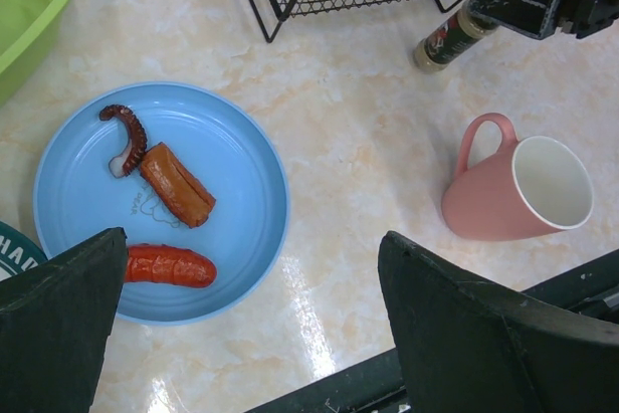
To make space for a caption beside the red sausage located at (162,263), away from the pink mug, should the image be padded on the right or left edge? left
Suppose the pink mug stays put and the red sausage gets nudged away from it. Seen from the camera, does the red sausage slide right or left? left
